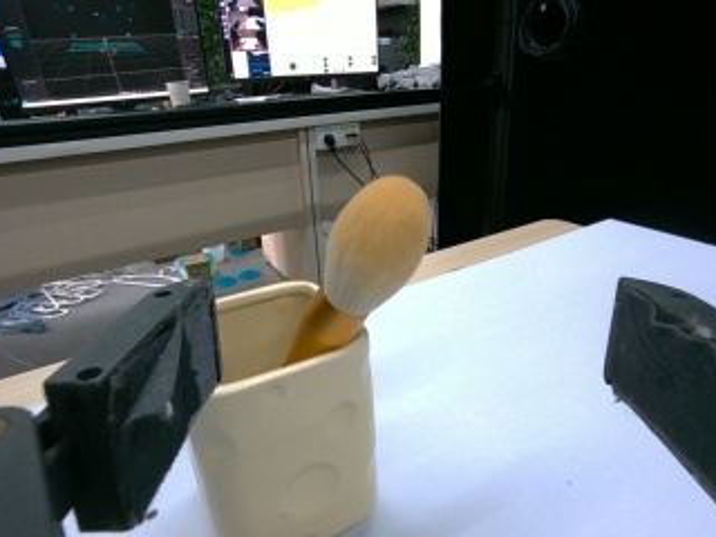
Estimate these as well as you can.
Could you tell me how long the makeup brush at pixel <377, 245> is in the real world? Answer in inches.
2.9

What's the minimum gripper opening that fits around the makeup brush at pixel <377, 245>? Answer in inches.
1.2

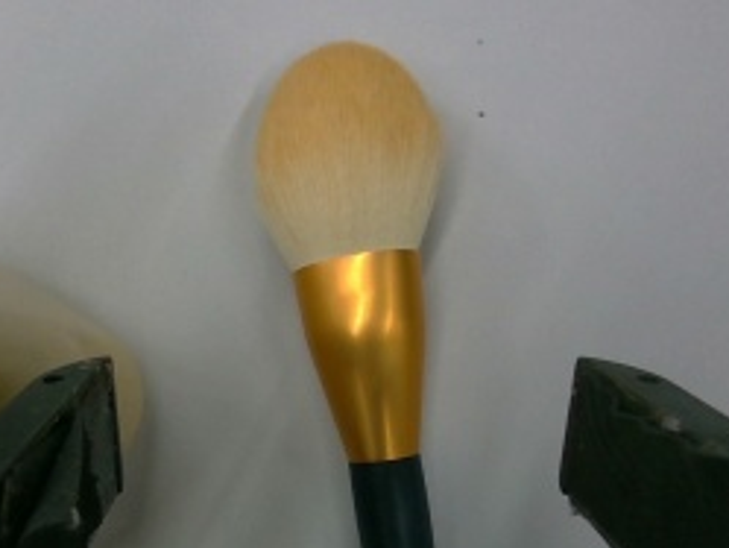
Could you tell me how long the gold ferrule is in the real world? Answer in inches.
1.8

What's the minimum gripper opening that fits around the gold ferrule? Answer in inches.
1.0

